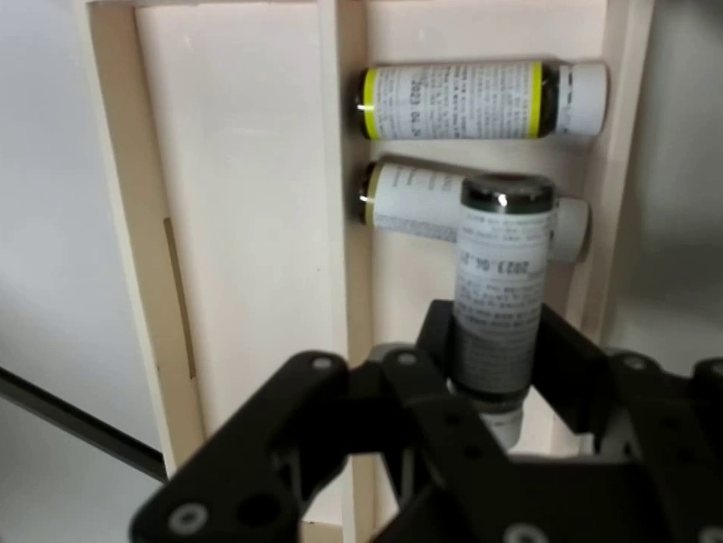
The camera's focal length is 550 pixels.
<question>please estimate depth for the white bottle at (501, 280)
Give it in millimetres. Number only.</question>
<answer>138</answer>
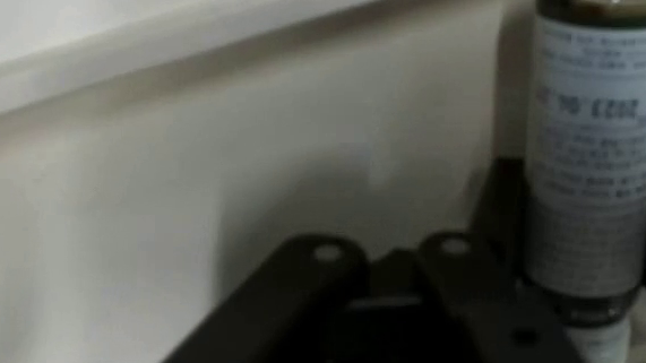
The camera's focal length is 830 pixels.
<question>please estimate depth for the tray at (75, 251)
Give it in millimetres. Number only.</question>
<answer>179</answer>
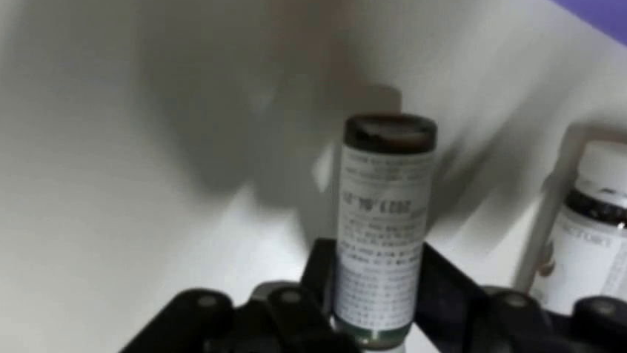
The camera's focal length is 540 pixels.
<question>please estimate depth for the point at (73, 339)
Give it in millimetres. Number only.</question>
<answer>186</answer>
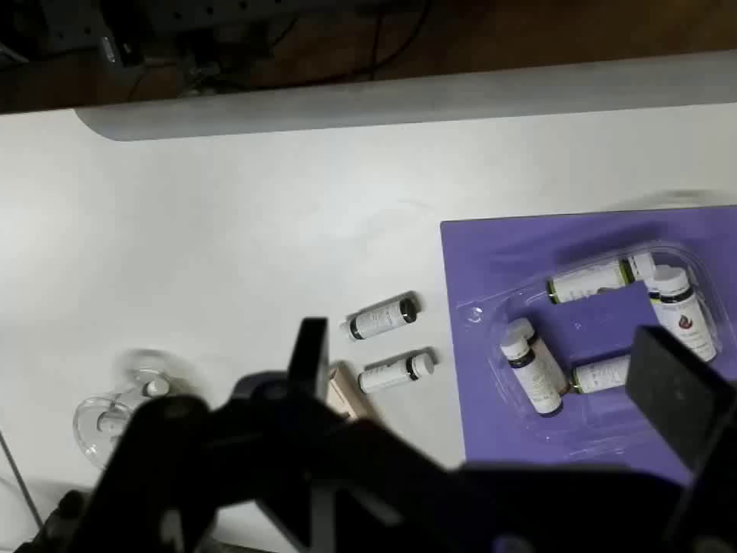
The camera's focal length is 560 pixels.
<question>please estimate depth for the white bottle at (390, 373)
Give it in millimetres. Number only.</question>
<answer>564</answer>
